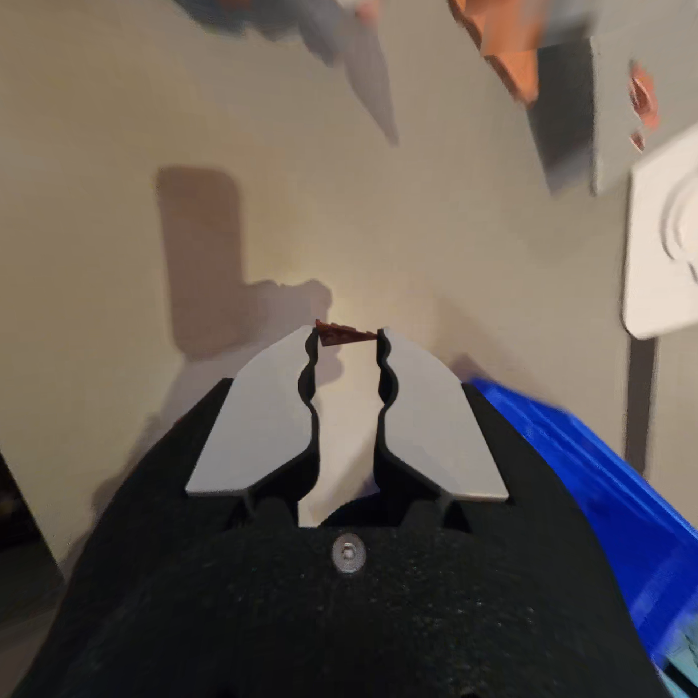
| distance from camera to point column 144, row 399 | 21.1 cm |
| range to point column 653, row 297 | 32.1 cm |
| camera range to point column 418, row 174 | 23.3 cm |
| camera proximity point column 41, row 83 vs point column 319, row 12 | point column 41, row 83 |
